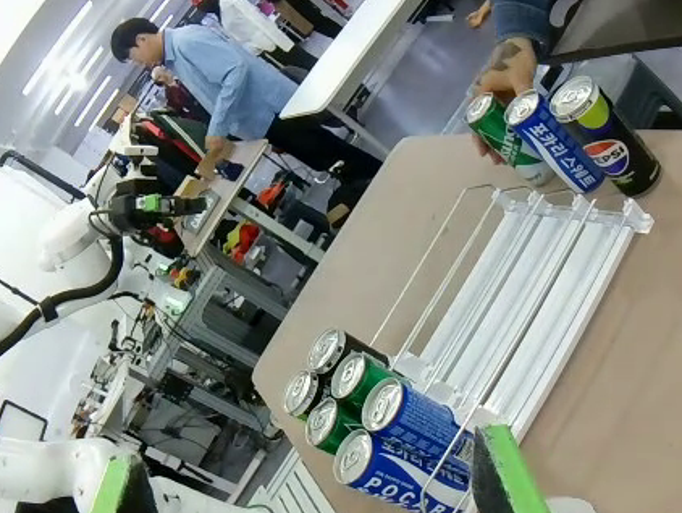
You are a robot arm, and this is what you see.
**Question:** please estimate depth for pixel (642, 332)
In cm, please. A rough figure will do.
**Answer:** Roughly 49 cm

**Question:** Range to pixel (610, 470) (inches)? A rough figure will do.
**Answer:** Roughly 17 in

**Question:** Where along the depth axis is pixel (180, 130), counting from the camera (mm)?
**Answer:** Roughly 2613 mm

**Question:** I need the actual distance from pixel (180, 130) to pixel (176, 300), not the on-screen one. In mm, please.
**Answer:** Roughly 800 mm

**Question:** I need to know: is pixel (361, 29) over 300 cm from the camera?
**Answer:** No

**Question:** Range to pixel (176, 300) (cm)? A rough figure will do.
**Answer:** Roughly 272 cm

